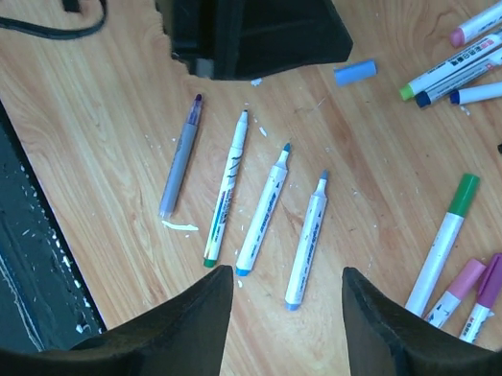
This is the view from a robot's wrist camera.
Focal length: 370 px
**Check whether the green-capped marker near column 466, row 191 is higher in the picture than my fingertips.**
Yes.

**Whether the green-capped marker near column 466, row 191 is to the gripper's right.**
Yes

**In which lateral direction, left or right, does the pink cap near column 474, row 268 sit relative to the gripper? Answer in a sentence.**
In the photo, the pink cap near column 474, row 268 is found to the right of the gripper.

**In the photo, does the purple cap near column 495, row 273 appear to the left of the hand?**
No

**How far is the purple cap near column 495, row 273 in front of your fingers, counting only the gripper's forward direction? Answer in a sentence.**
Looking down the gripper's axis, the fingertips are behind the purple cap near column 495, row 273 by 2.5 inches.

